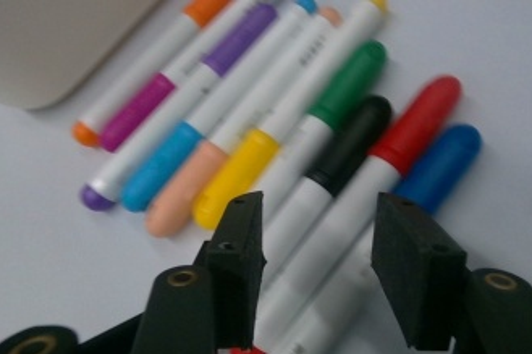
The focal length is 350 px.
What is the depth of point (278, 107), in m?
0.158
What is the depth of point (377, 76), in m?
0.159
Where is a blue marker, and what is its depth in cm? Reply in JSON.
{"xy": [442, 162], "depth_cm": 13.2}
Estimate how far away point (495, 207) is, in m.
0.134
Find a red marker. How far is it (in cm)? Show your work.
Position in the image: (414, 128)
Endpoints: (330, 207), (361, 231)
Size in pixels = √((361 - 330)² + (231 - 207)²) = 39 px
Actual size ≈ 1.5 cm
Distance from the camera = focal length · actual size / size in pixels = 350 · 1.5 / 39 = 13.5 cm
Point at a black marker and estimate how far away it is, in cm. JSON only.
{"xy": [351, 146], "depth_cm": 14.3}
